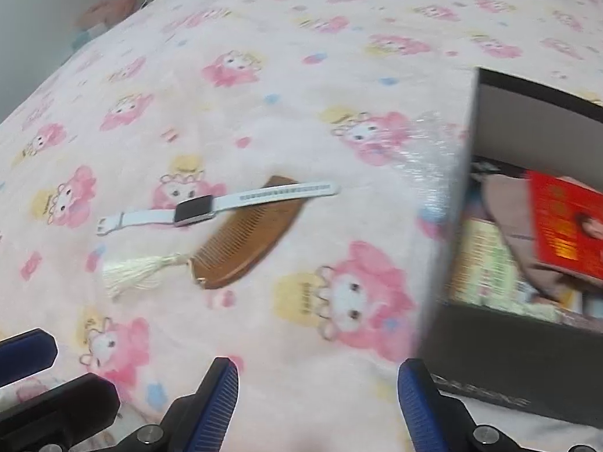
Estimate the distance between the camera and the red packet. (Unit: cm) Just the number. -> 20.5
When you look at this photo, can you tell me which of the two, the wooden comb or the black box, is positioned farther away from the camera that took it? -> wooden comb
Tell me how long the wooden comb is, end to end. (Unit: cm) Just the number. -> 9.8
Estimate the distance that separates the wooden comb near <252, 232> and the black box near <488, 355>. (Unit: cm) Just the number. -> 20.8
